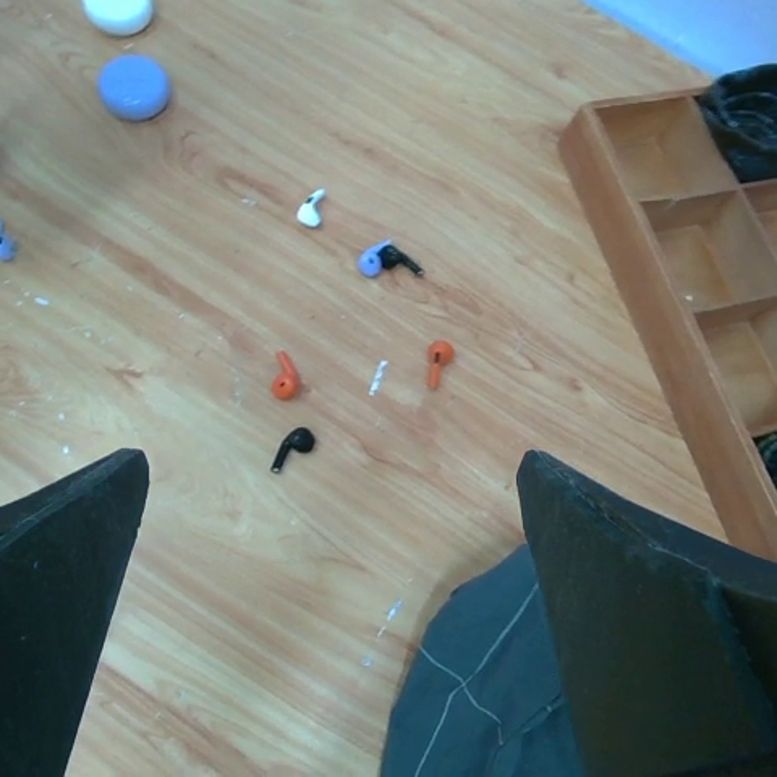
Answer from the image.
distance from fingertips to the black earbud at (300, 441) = 0.238 m
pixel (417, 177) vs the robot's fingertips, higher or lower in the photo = higher
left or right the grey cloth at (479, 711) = right
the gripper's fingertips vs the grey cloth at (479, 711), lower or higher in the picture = higher
